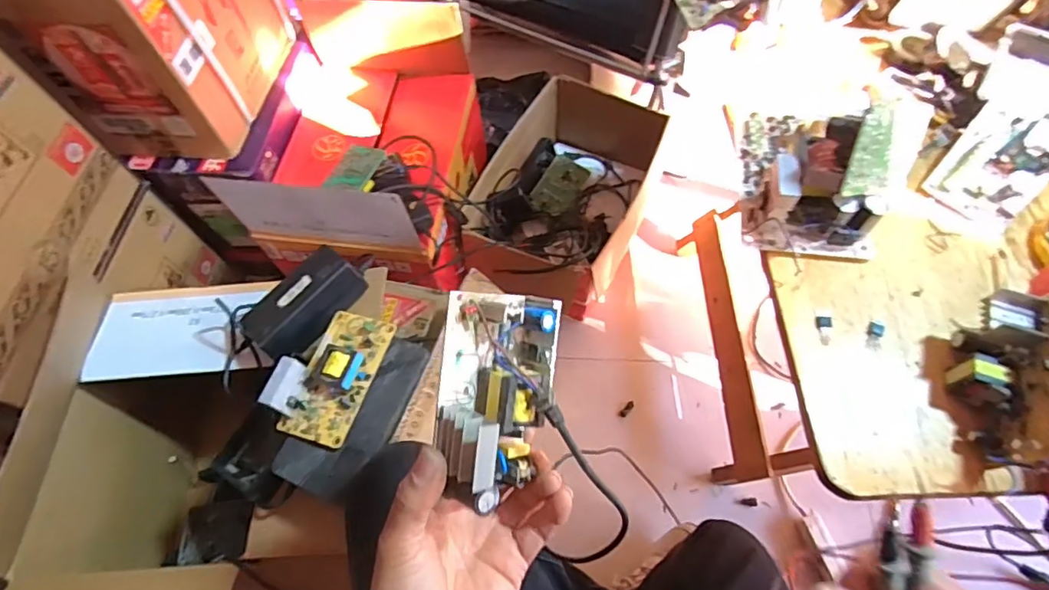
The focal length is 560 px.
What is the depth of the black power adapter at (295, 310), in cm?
72.5
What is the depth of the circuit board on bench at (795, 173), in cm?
46.6
